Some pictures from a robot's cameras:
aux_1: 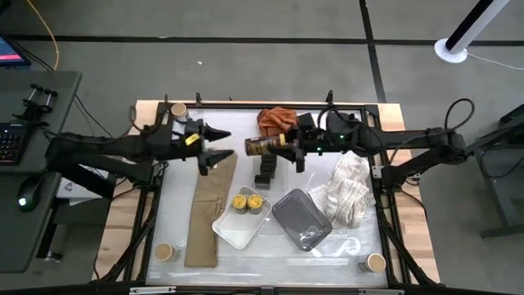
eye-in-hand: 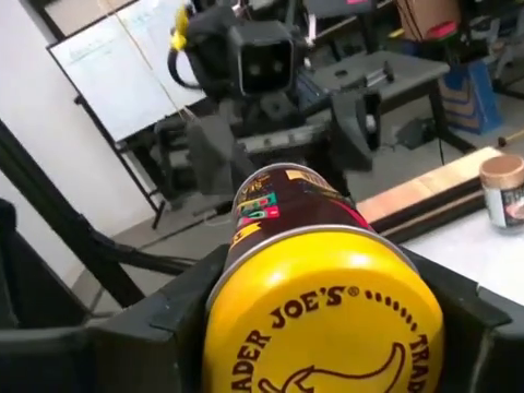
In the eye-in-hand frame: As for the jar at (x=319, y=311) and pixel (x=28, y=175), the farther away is pixel (x=28, y=175).
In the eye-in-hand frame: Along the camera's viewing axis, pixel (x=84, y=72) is 3.09 m out.
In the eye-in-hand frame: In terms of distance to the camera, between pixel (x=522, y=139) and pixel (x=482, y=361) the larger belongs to pixel (x=522, y=139).
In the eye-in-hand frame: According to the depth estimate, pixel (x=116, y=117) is 3.25 m from the camera.
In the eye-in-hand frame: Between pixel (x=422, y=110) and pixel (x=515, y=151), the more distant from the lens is pixel (x=422, y=110).
